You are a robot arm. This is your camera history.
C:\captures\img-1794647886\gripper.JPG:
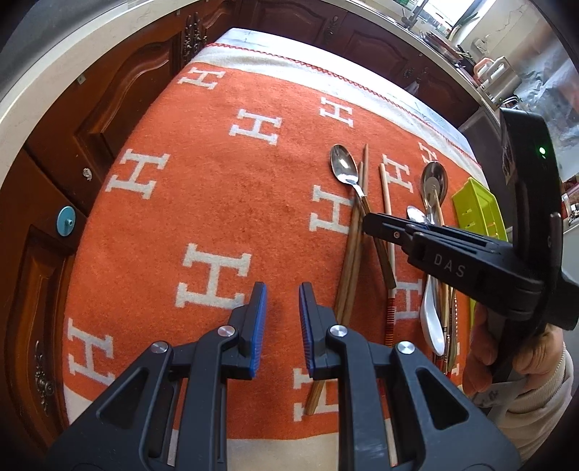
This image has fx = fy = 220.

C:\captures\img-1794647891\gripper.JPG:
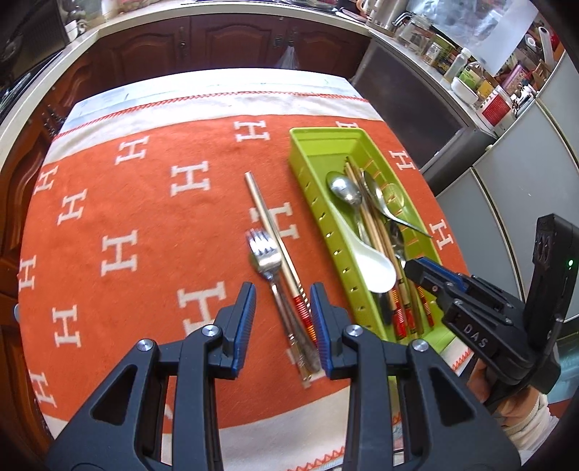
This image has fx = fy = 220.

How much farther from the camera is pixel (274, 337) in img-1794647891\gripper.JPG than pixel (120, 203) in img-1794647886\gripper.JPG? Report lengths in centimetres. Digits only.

5

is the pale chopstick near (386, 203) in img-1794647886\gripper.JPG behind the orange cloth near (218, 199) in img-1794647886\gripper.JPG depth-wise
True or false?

True

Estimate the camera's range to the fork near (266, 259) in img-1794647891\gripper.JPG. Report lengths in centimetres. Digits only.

20

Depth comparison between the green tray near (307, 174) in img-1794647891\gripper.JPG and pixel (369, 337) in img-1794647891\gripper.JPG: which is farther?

green tray near (307, 174) in img-1794647891\gripper.JPG

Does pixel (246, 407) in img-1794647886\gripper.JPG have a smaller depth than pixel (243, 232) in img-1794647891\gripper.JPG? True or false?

True

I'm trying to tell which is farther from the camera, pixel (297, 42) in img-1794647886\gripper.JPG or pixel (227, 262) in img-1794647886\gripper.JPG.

pixel (297, 42) in img-1794647886\gripper.JPG

